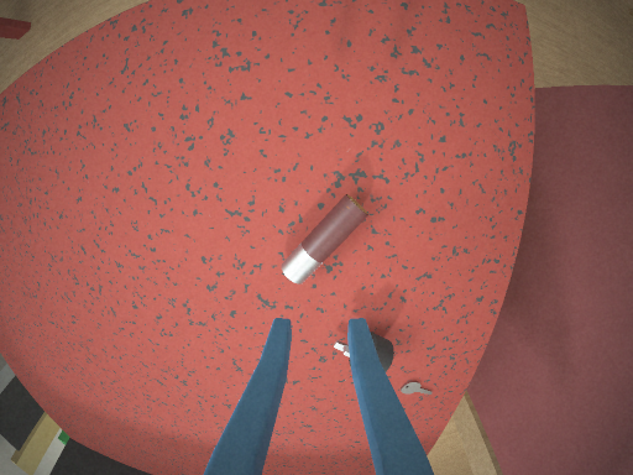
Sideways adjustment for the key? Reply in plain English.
Probably 11.0 cm right.
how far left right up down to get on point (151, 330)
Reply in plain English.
The move is 17.8 cm left and 9.7 cm down.
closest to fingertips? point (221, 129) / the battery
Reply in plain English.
I'd say the battery.
